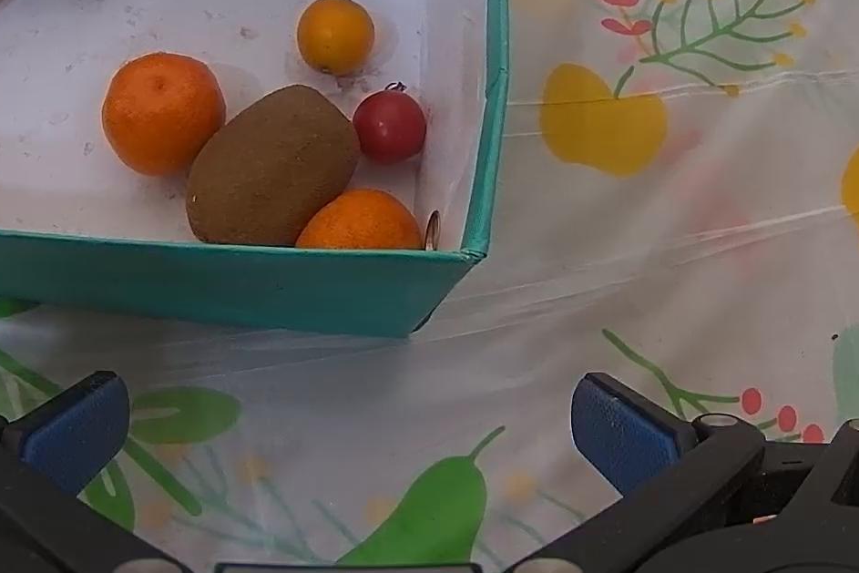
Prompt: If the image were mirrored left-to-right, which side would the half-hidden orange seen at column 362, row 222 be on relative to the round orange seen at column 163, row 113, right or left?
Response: left

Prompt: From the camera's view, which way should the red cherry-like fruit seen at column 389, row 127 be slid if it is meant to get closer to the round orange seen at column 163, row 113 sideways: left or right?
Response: left

